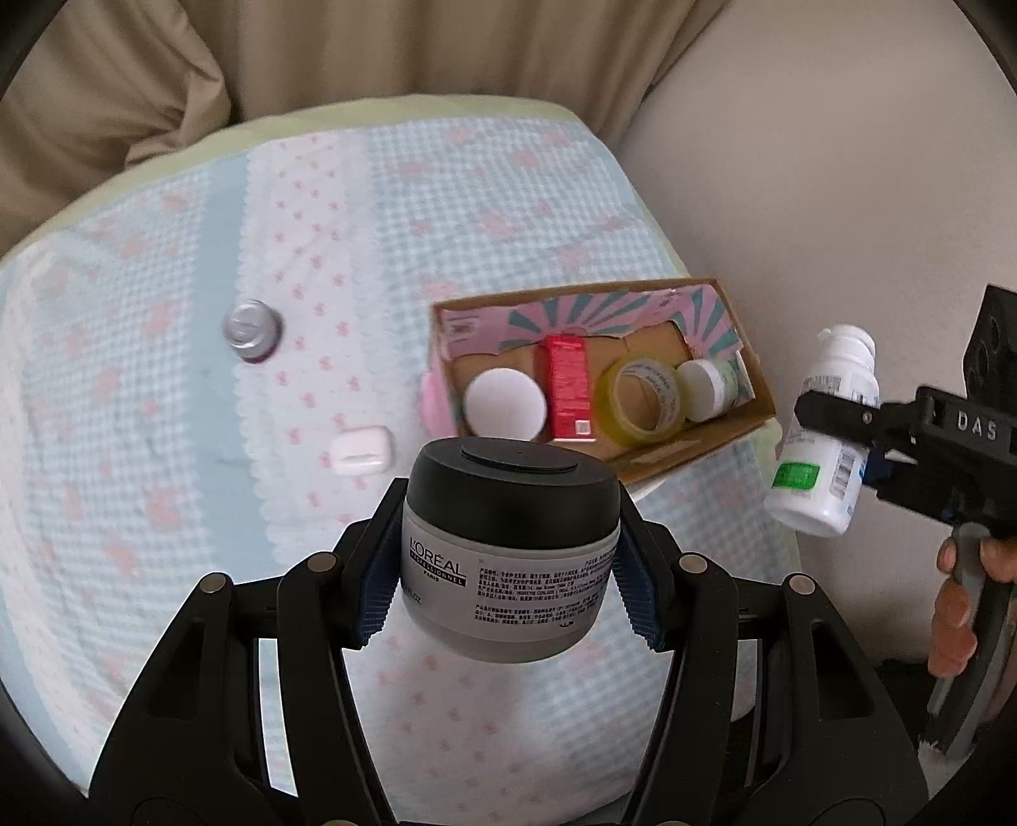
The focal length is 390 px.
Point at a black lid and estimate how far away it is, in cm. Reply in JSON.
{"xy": [492, 492], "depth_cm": 7.7}
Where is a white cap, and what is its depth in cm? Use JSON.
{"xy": [842, 339], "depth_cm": 14.0}
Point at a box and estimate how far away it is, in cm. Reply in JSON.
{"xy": [672, 319], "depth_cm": 45.0}
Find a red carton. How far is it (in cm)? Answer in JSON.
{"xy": [566, 374], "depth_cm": 35.9}
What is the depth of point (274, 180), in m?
0.401
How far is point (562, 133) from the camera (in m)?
0.554
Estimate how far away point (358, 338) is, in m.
0.369
